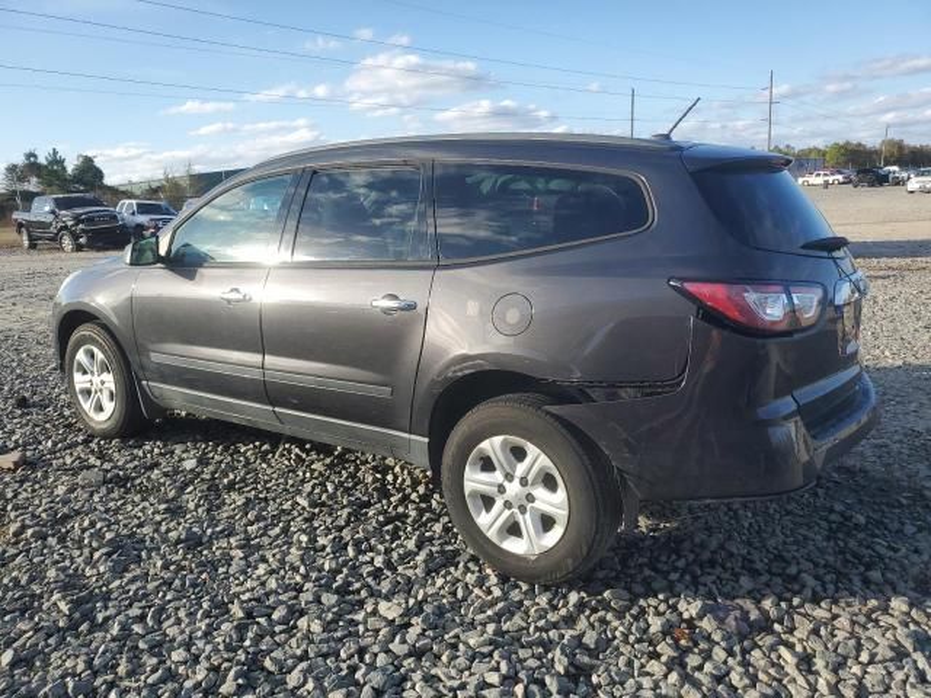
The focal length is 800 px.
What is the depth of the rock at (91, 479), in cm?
449.2
